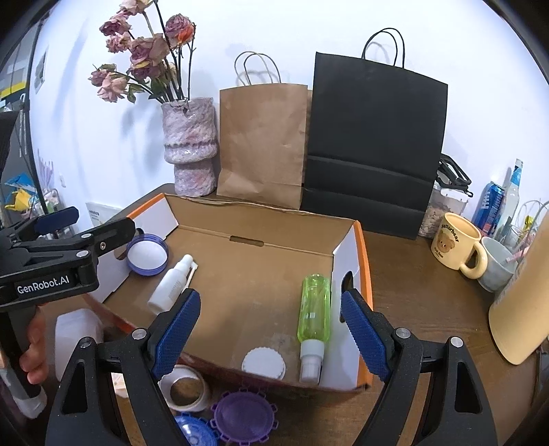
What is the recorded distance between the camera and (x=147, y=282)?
253mm

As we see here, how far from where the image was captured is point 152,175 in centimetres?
61.3

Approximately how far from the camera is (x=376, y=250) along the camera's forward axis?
33.5 cm

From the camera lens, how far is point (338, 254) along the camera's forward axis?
11.47 inches

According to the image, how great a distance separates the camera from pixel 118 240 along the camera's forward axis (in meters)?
0.116

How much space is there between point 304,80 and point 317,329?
0.460 meters

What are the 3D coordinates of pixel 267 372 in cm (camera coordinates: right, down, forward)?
(-0.3, 12.2, 15.4)

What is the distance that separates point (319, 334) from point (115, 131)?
2.858 ft

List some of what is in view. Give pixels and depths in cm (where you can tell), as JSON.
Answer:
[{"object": "cream bear-print mug", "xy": [458, 245]}, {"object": "translucent green spray bottle", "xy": [315, 308], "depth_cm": 19.9}, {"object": "blue toothed disc", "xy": [192, 434]}, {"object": "white ridged cap", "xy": [263, 364], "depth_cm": 16.1}, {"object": "purple toothed disc", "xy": [242, 418]}]

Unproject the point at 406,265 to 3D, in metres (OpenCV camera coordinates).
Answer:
(0.228, 0.056, 0.300)

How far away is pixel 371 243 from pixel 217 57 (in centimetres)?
54.8

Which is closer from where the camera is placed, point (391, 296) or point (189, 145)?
point (391, 296)

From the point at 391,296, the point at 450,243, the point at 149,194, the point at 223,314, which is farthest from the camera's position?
the point at 149,194

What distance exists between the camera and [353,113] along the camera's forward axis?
0.294 meters

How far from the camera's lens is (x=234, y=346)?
192 millimetres

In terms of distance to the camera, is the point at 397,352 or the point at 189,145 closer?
the point at 397,352

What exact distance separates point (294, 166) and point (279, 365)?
0.357m

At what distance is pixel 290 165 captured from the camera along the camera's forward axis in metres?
0.410
